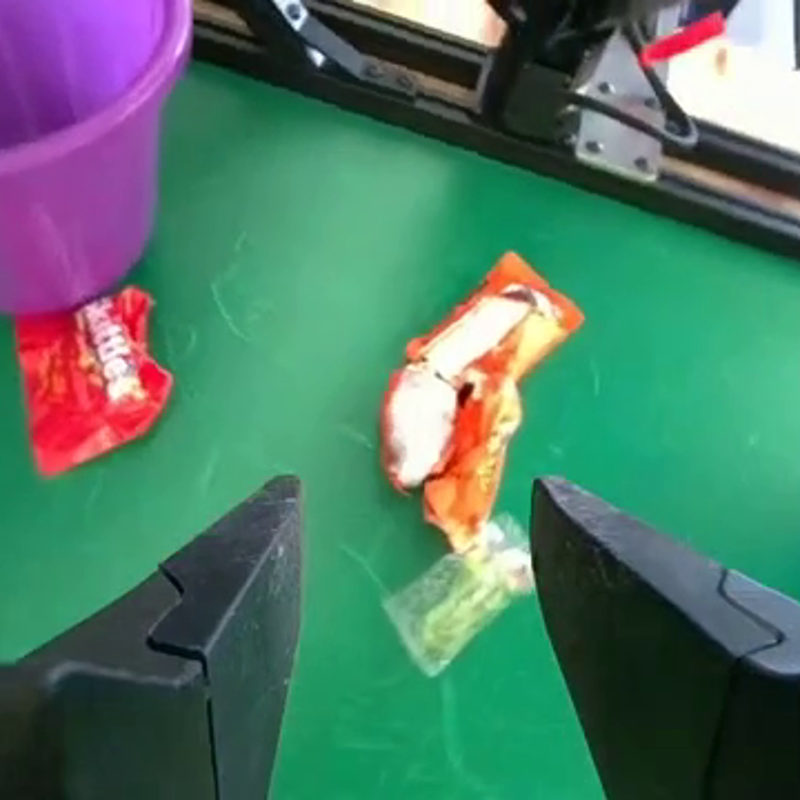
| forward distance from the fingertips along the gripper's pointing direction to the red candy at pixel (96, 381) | 21 cm |
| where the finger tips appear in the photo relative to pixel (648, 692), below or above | above |
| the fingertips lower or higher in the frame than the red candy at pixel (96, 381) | lower |
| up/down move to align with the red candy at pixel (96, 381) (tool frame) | down by 5 cm |
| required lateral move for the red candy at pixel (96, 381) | left |
